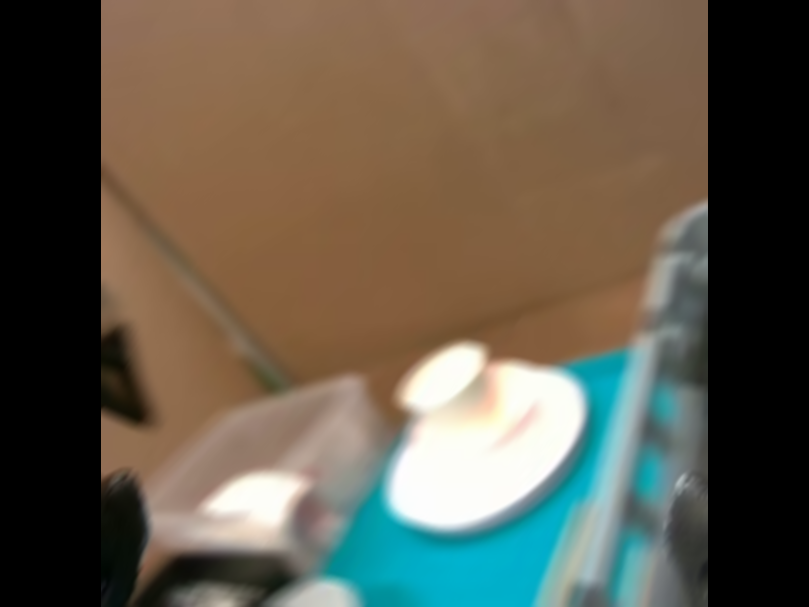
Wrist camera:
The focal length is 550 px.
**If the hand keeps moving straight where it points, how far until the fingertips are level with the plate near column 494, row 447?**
Close to 10.4 in.

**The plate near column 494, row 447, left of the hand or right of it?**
Should be right.

